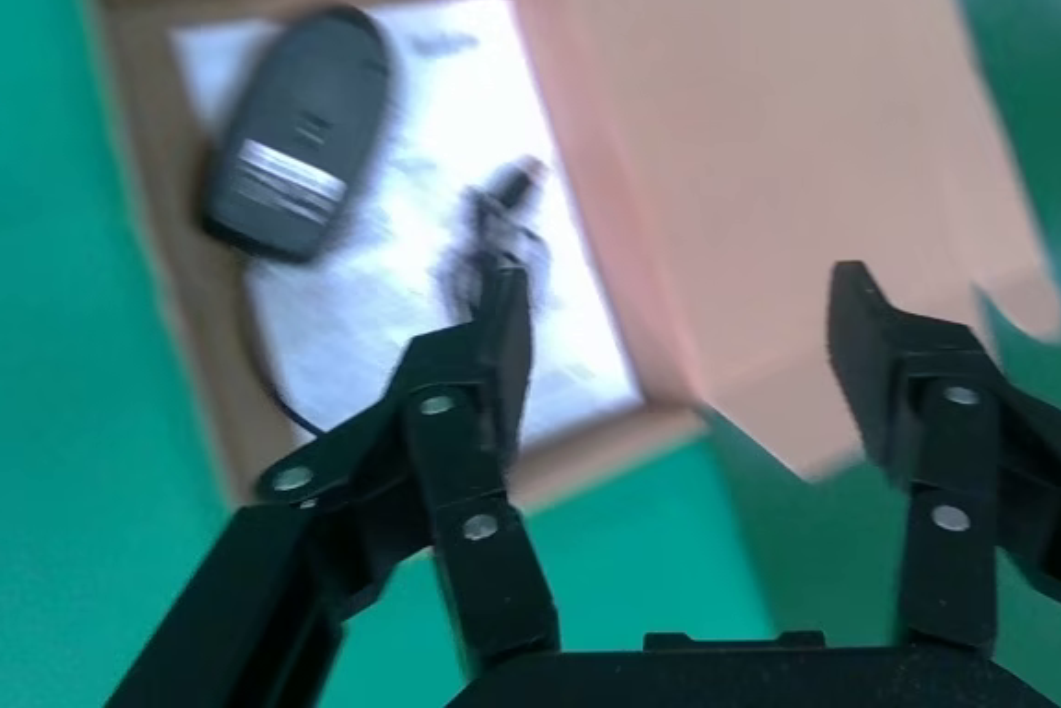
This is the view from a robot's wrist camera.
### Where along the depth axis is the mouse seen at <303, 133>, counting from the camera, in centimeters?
32.3 centimeters

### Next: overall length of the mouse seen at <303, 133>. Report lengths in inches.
4.4 inches

